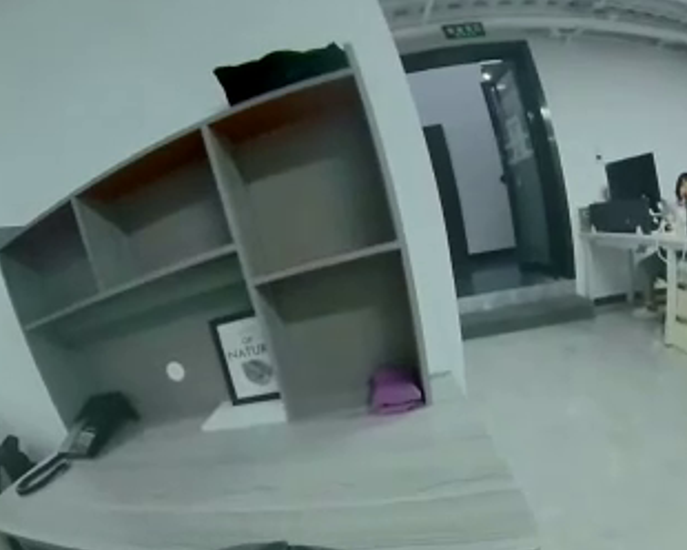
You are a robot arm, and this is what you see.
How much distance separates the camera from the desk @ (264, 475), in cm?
41.6 centimeters
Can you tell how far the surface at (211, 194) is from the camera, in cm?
67.0 centimeters
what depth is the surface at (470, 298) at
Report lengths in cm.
319.2 centimeters
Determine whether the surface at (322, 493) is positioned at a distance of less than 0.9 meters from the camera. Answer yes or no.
yes
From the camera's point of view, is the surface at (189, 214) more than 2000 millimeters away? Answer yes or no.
no
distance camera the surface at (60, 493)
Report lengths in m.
0.407 meters
